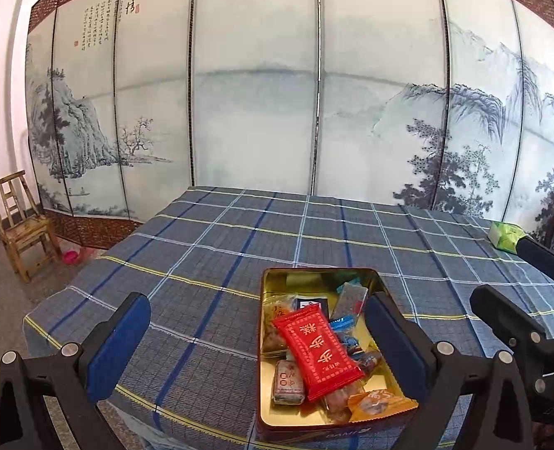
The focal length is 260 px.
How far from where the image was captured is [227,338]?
300 millimetres

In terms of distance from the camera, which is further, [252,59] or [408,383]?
[252,59]

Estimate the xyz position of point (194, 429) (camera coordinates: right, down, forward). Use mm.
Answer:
(-79, 212, 189)

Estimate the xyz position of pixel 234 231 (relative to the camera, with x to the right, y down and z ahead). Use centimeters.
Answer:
(-9.4, 1.5, 56.3)

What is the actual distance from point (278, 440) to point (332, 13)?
3.561 ft

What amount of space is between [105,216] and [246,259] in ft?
4.11

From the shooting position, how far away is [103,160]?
111.3 cm

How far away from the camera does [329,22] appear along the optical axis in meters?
0.68

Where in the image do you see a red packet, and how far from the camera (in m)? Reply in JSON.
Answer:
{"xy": [316, 351], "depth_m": 0.242}

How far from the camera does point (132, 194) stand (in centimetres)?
118.1

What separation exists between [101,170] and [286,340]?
1380 millimetres

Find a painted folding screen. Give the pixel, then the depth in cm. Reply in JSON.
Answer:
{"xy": [260, 105], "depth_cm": 85.2}

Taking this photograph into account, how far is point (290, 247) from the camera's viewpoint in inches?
20.40

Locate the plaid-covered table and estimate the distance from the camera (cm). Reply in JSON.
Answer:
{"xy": [218, 254], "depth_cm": 47.6}

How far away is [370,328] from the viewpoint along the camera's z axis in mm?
101

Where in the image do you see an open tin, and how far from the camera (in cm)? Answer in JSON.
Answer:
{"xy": [289, 415], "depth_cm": 20.9}

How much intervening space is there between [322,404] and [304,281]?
0.619ft

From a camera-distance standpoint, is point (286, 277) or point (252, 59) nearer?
point (286, 277)

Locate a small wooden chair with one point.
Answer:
(21, 225)

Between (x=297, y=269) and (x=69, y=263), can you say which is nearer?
(x=297, y=269)

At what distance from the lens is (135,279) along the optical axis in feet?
1.26

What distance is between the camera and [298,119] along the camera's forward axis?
857 millimetres
